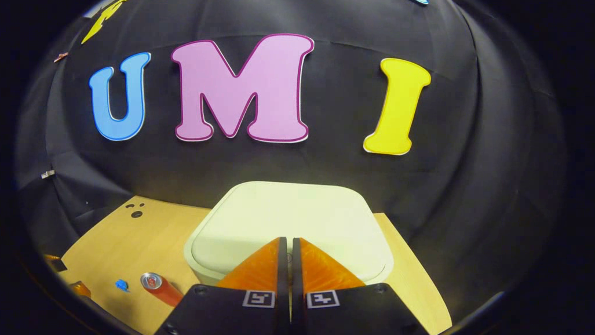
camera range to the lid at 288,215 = 217 millimetres
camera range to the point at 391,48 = 319 millimetres
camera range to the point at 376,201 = 594 millimetres
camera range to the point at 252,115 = 412 millimetres
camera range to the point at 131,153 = 444 millimetres
